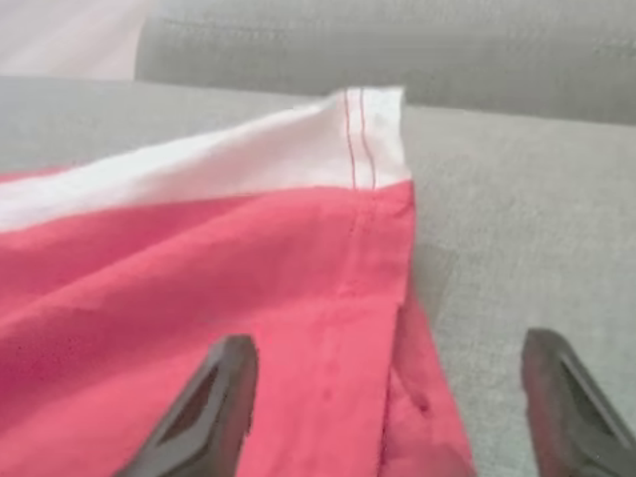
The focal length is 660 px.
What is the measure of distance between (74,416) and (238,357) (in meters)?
0.052

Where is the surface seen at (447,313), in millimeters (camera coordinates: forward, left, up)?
(174, -35, -20)

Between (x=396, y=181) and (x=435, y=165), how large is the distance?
0.211 ft

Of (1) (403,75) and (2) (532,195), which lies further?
(1) (403,75)

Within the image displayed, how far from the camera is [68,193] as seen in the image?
19.1cm

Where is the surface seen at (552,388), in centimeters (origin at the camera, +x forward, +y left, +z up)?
(9.0, -3.3, -2.1)

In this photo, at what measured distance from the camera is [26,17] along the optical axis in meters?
1.523

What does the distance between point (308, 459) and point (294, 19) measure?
15.42 inches

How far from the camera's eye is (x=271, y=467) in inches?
4.93

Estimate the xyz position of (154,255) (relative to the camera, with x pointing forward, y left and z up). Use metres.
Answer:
(0.163, 0.039, -0.004)

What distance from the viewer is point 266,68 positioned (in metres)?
0.474

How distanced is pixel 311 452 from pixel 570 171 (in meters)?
0.154

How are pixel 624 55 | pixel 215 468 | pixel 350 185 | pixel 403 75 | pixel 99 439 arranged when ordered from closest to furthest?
pixel 215 468, pixel 99 439, pixel 350 185, pixel 624 55, pixel 403 75

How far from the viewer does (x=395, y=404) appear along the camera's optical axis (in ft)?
0.451

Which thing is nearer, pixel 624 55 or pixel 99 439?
pixel 99 439

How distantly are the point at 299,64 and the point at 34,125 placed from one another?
0.661 feet

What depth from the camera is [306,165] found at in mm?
189

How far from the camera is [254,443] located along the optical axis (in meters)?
0.130

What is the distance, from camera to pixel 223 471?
8.8 cm

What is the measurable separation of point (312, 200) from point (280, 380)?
2.14 inches

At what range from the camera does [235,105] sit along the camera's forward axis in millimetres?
311

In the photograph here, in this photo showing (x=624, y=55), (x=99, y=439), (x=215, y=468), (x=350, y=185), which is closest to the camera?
(x=215, y=468)
